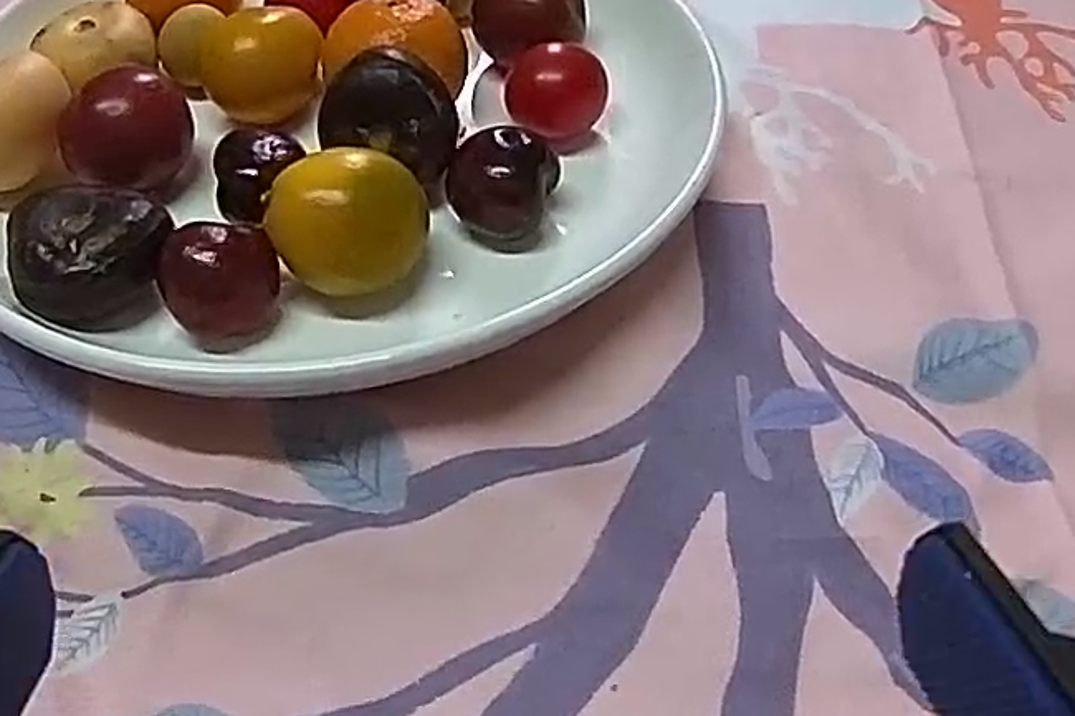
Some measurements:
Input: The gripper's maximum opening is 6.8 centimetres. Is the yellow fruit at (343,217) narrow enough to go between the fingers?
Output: Yep
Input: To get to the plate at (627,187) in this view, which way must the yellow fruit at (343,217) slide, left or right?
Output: Right
